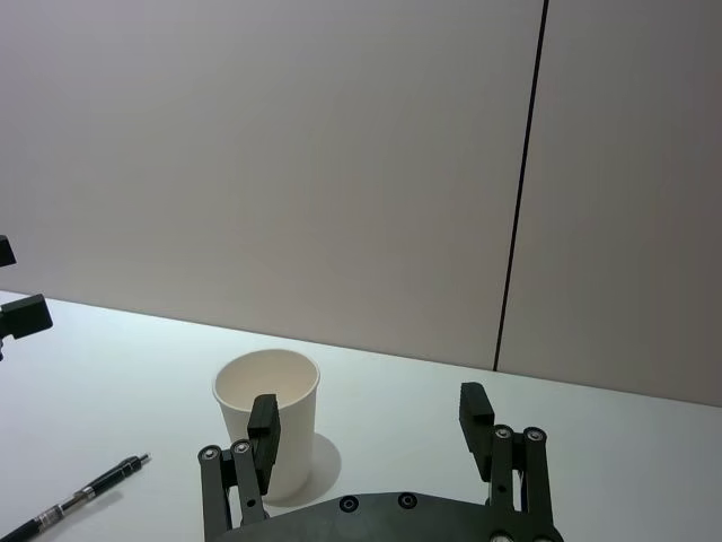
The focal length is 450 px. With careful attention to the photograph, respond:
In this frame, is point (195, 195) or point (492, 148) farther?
point (195, 195)

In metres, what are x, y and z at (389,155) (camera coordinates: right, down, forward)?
(0.037, -0.136, 0.521)

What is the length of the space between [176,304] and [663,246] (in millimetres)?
670

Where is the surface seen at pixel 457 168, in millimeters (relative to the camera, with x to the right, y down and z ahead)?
(113, -117, 506)

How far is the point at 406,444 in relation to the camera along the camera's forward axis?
48.3cm

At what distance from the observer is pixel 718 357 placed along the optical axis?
0.51 meters

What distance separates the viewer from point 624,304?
517 mm

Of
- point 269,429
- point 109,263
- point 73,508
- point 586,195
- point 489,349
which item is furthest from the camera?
point 109,263

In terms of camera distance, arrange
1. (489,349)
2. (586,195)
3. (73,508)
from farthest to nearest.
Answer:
(489,349), (586,195), (73,508)

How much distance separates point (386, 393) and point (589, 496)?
0.24m

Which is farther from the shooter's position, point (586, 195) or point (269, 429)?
point (586, 195)

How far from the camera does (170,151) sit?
0.60 metres

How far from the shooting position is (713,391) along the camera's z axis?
1.739ft

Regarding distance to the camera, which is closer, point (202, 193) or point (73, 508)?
point (73, 508)

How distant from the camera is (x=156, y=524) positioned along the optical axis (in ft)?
1.28

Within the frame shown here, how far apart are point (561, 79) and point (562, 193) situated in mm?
118

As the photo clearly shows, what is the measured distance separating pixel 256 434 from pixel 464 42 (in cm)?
44.2

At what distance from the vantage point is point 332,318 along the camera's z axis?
64.0 centimetres

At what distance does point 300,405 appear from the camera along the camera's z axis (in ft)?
1.22

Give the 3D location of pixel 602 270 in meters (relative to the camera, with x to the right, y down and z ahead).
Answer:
(0.281, -0.001, 0.508)

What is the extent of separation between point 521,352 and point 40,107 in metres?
0.74

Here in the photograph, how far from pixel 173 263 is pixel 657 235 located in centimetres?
64.0

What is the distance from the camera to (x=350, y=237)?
58.0 cm
